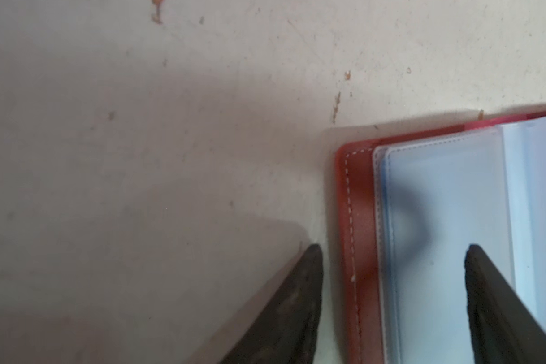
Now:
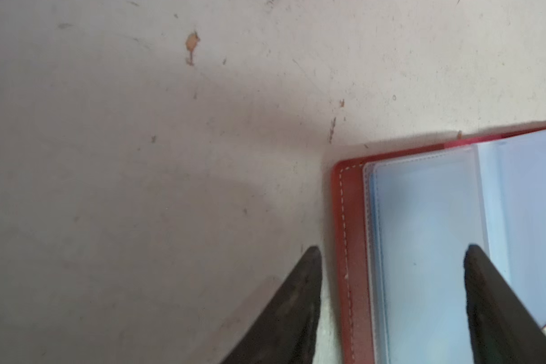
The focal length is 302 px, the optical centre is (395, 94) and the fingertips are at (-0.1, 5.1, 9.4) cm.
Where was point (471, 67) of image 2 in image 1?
[496, 36]
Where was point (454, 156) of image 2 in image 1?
[477, 139]
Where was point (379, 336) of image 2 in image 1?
[390, 344]
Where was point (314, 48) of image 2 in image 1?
[313, 7]
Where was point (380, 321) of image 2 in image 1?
[392, 327]
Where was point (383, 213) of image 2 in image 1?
[396, 205]
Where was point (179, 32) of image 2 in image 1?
out of view
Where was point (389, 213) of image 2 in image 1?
[403, 205]
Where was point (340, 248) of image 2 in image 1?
[346, 246]
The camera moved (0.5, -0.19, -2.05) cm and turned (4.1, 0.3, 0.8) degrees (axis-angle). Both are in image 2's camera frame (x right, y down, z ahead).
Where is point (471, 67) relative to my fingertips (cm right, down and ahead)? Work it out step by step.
In image 1: (496, 36)
Lens distortion: small
With the camera's turn undone = (496, 36) rotated by (-4.1, -0.3, -0.8) degrees = (492, 57)
Parallax in x = 492 − 471 = 21 px
Pixels from centre = 492 − 395 = 97 px
Depth = (focal length × move right − pixels from centre × move ahead) / parallax = (302 × 0.5 − 97 × (-2.05)) / 21 = (151 − (-198.85)) / 21 = 349.85 / 21 = 16.7 cm
Right of the camera = (x − centre x) × depth / focal length = (471 − 395) × 16.7 / 302 = 4.2 cm
Down from the camera = (y − centre y) × depth / focal length = (67 − 94) × 16.7 / 302 = -1.5 cm
From the fingertips = (right, down, depth) − fingertips = (4.2, -1.5, 16.7) − (-0.1, 5.1, 9.4) = (4.3, -6.6, 7.3) cm
Between the fingers? no
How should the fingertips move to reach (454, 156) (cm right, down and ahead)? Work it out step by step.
In image 1: (477, 139)
Lens distortion: small
With the camera's turn undone = (477, 139) rotated by (-4.1, -0.3, -0.8) degrees = (477, 160)
Parallax in x = 477 − 454 = 23 px
Pixels from centre = 477 − 395 = 82 px
Depth = (focal length × move right − pixels from centre × move ahead) / parallax = (302 × 0.5 − 82 × (-2.05)) / 23 = (151 − (-168.1)) / 23 = 319.1 / 23 = 13.9 cm
Right of the camera ≈ 2.7 cm
Down from the camera ≈ 2.7 cm
From the fingertips = (right, down, depth) − fingertips = (2.7, 2.7, 13.9) − (-0.1, 5.1, 9.4) = (2.8, -2.4, 4.5) cm
Between the fingers? no
